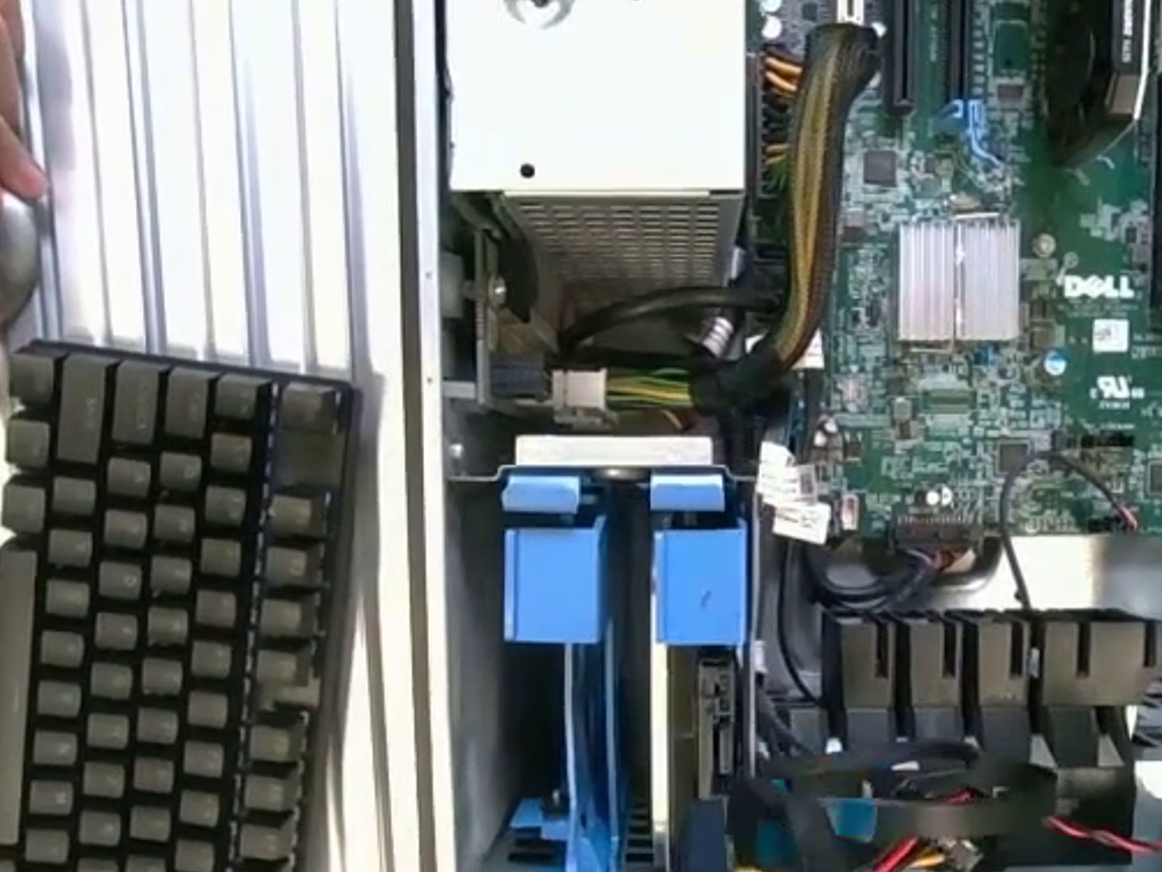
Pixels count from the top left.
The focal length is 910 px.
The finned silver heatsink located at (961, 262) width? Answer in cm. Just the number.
4.3

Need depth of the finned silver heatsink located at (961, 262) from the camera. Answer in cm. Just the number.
32.9

